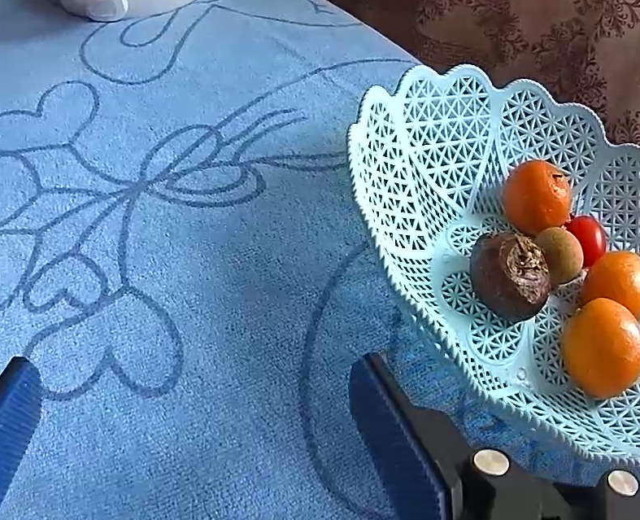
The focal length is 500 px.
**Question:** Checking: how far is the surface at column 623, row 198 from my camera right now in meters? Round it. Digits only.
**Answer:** 0.25

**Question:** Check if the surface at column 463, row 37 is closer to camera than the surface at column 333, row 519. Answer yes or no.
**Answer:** No.

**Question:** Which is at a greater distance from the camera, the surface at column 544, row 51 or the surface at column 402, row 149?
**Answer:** surface at column 544, row 51

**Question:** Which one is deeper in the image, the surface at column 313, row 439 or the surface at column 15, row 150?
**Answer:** surface at column 15, row 150

